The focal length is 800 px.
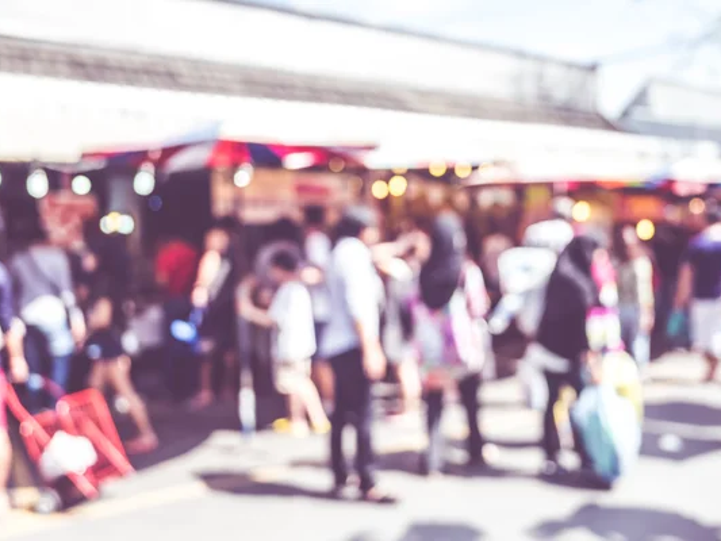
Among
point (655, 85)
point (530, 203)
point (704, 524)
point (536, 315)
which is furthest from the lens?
point (655, 85)

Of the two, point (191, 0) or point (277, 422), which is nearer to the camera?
point (277, 422)

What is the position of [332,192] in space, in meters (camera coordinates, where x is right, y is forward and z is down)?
(-0.42, 11.70, -1.14)

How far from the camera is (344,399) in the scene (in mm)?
5181

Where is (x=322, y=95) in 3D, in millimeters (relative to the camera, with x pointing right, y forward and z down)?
(-622, 13117, -2878)

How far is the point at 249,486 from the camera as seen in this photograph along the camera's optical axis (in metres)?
5.70

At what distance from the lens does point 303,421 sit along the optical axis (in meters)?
7.21

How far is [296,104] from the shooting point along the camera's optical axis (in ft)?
40.0

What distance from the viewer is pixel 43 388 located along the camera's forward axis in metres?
7.19

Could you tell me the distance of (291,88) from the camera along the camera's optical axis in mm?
12779

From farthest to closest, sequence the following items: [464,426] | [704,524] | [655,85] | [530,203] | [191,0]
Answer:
[655,85] > [530,203] > [191,0] > [464,426] > [704,524]

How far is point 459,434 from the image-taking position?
22.7 feet

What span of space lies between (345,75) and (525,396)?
967 cm

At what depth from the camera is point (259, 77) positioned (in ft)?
41.2

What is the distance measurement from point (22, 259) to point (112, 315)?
849 mm

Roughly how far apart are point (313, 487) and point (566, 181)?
199 inches

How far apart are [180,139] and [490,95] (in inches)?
497

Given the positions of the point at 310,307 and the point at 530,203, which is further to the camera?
the point at 530,203

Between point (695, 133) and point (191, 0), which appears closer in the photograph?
point (191, 0)

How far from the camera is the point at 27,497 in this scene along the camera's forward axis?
5.57 m

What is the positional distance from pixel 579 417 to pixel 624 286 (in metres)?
3.07

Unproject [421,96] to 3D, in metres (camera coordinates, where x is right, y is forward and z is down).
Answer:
(1.17, 15.33, -3.34)

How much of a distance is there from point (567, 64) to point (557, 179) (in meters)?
12.7
